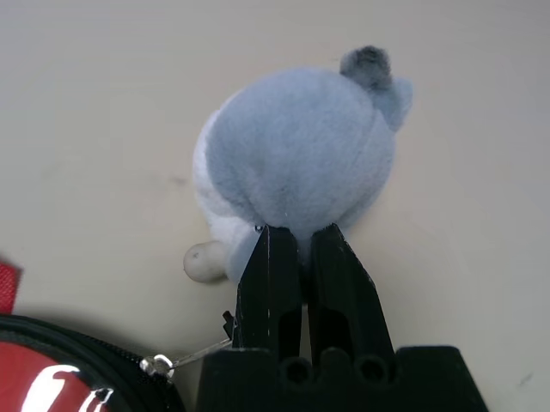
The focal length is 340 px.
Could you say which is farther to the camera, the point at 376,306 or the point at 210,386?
the point at 376,306

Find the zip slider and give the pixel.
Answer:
(155, 365)

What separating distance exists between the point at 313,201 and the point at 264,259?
0.029m

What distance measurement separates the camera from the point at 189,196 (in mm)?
149

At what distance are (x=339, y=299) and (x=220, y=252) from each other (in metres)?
0.054

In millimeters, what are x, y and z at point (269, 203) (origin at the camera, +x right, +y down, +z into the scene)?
(0, 0, 118)

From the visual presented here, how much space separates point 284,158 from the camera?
0.381ft

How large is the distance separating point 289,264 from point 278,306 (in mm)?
16

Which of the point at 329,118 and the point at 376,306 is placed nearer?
the point at 376,306

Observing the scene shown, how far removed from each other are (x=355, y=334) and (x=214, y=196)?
0.074 metres

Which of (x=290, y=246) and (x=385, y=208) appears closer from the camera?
(x=290, y=246)

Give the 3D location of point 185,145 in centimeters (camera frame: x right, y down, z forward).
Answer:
(-4.1, -2.9, 16.3)

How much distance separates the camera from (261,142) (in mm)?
119

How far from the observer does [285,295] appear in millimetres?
87

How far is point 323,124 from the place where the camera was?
0.385 ft

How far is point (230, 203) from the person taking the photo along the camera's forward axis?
5.03 inches

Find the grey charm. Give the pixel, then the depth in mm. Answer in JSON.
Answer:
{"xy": [300, 145], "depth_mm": 116}

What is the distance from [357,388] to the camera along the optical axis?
0.188 ft

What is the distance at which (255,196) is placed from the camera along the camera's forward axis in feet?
0.395
